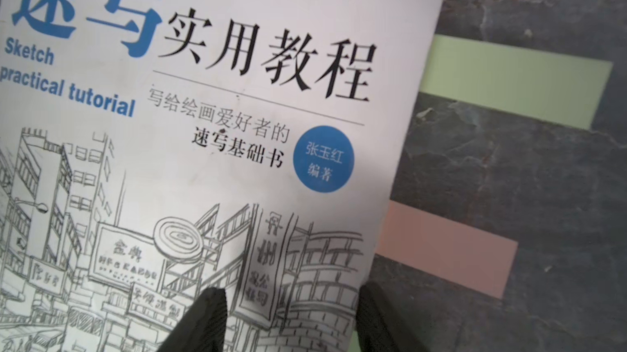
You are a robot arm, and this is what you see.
### Suppose the picture is mirrored left-to-right. Is the pale green sticky note near <548, 87> then to the right or left of the book near <210, 50>?
[A] left [B] right
A

### To widen the gap between the pale green sticky note near <548, 87> and the book near <210, 50> by nudging only the book near <210, 50>, which side of the book near <210, 50> do you touch, right or left, in the camera's view?
[A] right [B] left
A

